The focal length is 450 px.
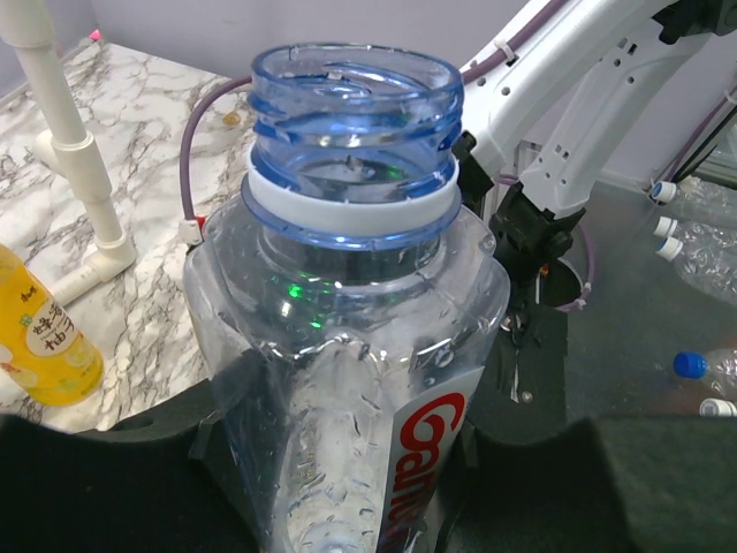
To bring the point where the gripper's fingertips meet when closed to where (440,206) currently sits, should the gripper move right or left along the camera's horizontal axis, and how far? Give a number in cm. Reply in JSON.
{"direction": "right", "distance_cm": 1.6}

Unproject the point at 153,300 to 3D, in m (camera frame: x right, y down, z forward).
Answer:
(-0.249, 0.020, 0.511)

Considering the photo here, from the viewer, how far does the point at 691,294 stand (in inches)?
25.23

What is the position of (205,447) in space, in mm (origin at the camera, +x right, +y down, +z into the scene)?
(-26, 26, 71)

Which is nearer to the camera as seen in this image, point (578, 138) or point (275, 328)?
point (275, 328)

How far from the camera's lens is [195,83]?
76.0 cm

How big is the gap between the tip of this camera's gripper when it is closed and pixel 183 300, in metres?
0.42

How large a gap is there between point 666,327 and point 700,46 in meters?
0.37

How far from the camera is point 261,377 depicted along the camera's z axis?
0.208 feet

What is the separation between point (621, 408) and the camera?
52.1 cm

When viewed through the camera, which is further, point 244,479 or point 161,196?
point 161,196

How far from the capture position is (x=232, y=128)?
0.71 metres

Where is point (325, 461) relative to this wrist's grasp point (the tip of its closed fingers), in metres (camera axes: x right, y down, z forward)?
(-0.001, 0.009, -0.079)

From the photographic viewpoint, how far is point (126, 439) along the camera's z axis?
6.2 cm

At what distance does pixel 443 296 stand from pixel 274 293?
24mm

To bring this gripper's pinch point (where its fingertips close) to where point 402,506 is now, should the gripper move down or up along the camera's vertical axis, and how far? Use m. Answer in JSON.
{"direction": "down", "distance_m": 0.022}

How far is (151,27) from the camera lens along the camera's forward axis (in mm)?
792

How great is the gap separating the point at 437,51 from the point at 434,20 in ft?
0.15

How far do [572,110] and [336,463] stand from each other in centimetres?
44.1

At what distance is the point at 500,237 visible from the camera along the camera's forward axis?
0.57 meters

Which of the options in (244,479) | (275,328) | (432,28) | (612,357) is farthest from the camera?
(432,28)

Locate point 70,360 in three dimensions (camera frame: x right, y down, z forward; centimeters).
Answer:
(-26.2, 6.8, 38.8)

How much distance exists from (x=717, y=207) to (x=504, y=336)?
455 mm

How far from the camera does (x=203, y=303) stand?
0.07 metres

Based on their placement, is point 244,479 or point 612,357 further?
point 612,357

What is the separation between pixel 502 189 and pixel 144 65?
644 mm

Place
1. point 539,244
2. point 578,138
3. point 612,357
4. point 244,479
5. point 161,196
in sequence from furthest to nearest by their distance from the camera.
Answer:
point 161,196
point 612,357
point 539,244
point 578,138
point 244,479
